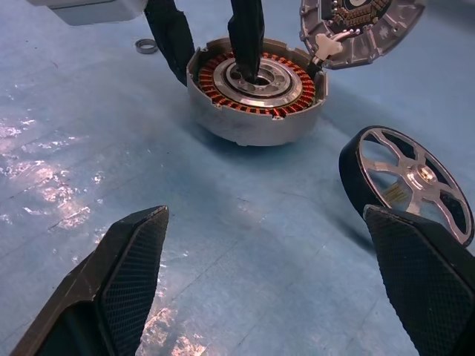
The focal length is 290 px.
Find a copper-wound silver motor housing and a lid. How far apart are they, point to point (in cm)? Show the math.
Copper-wound silver motor housing: at (248, 129), depth ≈ 18.5 cm
Lid: at (345, 33), depth ≈ 19.3 cm
Difference across the image ≈ 9.3 cm
Depth difference = 19.3 - 18.5 = 0.8 cm
Distance = √(difference across the image² + depth difference²) = √(9.3² + 0.8²) = 9.3 cm
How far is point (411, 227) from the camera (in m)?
0.076
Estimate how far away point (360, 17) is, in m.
0.182
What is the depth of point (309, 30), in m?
0.206
